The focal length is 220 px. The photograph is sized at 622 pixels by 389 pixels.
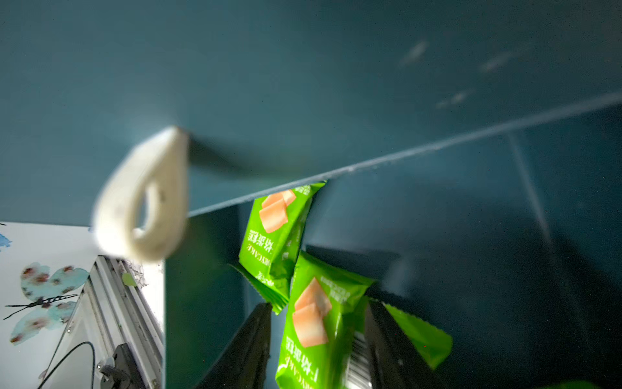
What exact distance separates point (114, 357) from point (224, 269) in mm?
369

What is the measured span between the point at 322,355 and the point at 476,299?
0.229 feet

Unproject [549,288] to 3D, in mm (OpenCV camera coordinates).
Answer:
(94, 35, 86)

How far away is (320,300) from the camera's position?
0.101 metres

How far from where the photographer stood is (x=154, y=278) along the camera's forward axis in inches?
13.98

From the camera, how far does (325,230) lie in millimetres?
132

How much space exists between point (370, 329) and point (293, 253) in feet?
0.197

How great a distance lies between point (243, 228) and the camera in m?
0.156

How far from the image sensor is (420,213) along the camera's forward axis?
108 millimetres

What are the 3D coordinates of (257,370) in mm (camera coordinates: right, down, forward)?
(-19, 57, 75)

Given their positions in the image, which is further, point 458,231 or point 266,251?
point 266,251

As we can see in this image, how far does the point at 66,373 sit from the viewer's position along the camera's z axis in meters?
0.408

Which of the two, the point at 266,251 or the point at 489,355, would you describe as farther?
the point at 266,251

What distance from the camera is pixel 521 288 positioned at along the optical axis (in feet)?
0.294

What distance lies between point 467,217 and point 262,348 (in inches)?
3.95

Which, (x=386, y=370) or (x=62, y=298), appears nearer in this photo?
(x=386, y=370)

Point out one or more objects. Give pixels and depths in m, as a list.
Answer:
- green cookie packet [311,323]: 0.098 m

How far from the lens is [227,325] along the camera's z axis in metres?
0.140
